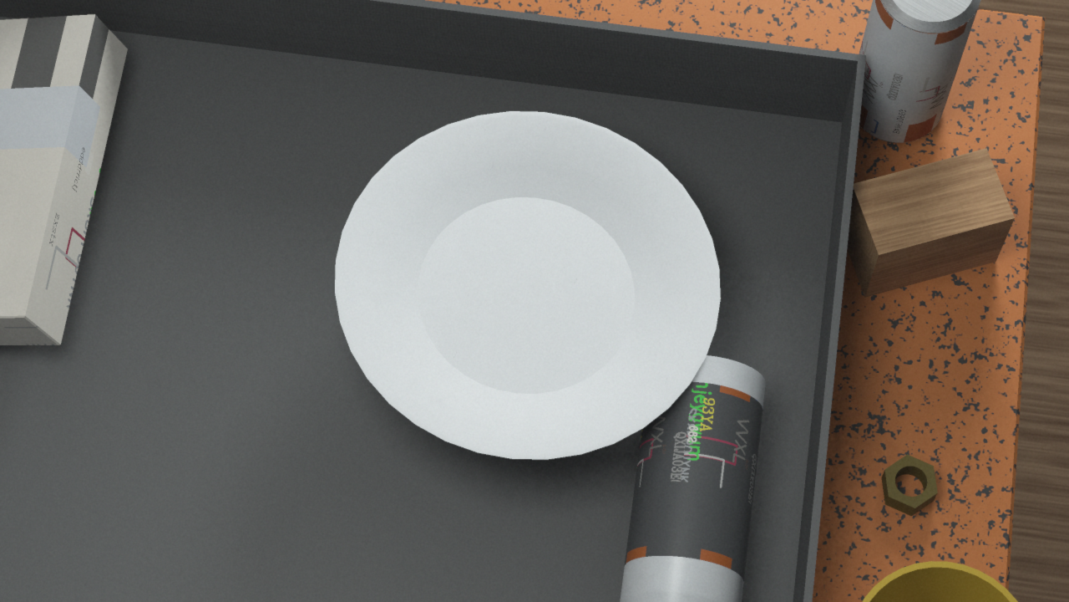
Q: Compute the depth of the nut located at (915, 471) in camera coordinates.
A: I'd estimate 1.33m.
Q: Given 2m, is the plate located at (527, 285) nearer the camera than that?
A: Yes
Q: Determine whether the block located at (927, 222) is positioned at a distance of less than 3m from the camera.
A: Yes
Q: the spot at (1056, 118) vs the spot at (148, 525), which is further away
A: the spot at (1056, 118)
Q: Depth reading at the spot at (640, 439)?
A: Looks like 1.30m.
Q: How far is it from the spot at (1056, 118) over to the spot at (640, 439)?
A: My estimate is 1.24m.
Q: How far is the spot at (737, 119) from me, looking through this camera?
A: That's 1.41m.
